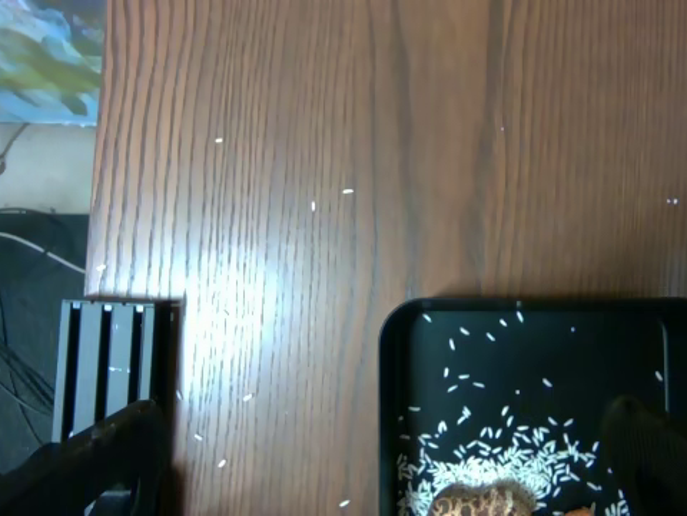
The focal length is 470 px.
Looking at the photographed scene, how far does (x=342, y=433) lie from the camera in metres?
0.294

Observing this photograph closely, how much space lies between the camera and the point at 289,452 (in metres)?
0.298

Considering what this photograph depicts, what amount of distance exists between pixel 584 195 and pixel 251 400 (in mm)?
248

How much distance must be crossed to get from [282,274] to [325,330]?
0.045m

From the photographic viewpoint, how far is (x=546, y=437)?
274mm

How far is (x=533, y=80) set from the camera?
287 millimetres

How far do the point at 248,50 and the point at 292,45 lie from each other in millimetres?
30

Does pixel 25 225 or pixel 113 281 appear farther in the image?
pixel 25 225

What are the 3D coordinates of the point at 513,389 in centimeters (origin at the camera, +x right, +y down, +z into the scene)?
(10.5, 8.1, 27.8)

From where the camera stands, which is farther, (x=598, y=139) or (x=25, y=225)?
(x=25, y=225)

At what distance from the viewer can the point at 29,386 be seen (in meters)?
1.197

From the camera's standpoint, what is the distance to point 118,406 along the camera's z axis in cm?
29.5

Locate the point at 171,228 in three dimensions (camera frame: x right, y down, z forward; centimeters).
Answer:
(-11.1, -1.9, 31.3)

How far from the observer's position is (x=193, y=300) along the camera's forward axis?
0.309 metres

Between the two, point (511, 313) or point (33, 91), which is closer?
point (511, 313)

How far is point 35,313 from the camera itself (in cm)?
120.7

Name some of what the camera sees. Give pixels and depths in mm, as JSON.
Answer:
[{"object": "wooden table", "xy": [352, 187], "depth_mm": 299}, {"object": "black tray", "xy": [640, 323], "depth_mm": 270}, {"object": "black slotted block", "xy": [118, 357], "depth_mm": 295}]

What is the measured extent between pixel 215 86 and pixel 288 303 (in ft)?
0.492
